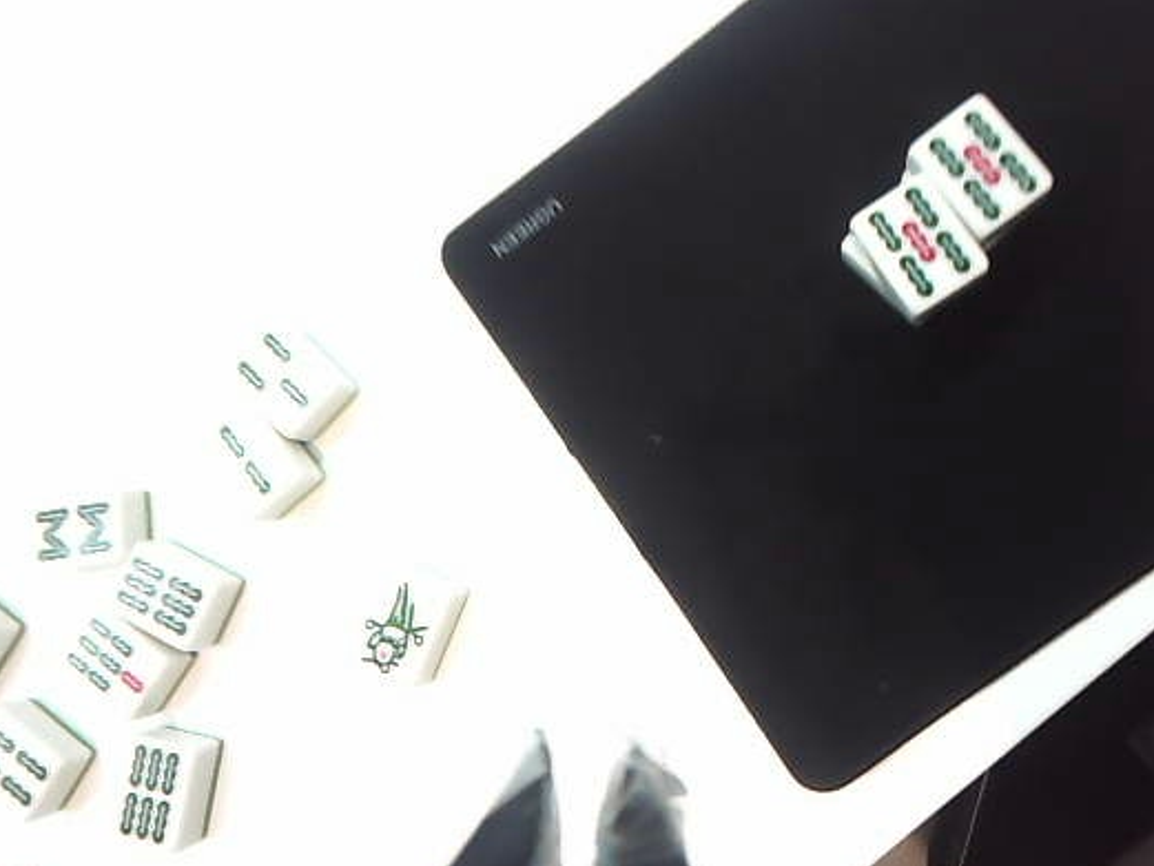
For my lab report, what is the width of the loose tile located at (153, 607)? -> approximately 0.048 m
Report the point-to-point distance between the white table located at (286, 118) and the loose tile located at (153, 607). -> approximately 0.229 m
